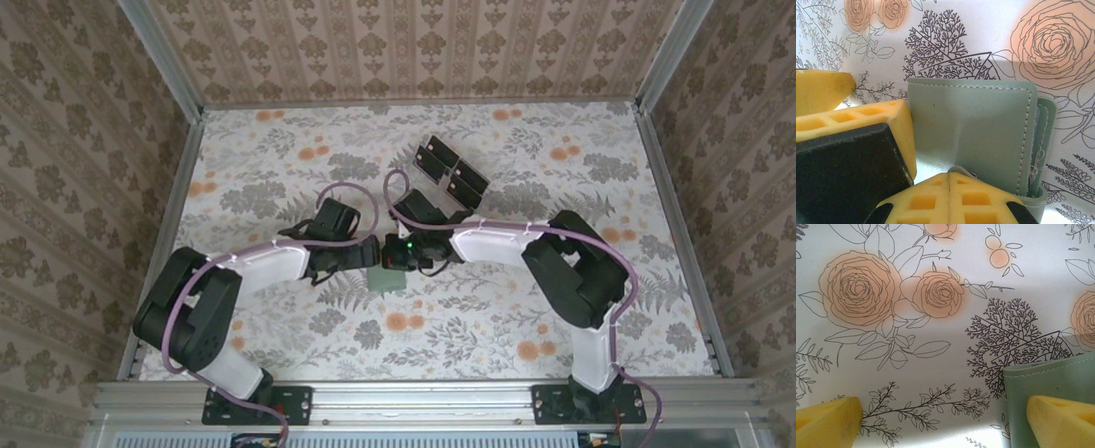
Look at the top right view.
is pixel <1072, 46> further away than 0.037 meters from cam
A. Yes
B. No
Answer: A
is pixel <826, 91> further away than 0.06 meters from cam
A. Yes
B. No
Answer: A
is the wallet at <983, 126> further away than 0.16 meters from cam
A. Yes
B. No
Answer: B
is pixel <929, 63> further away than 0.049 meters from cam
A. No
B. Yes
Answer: B
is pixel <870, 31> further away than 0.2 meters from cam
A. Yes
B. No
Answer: B
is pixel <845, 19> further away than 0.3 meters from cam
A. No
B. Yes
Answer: A
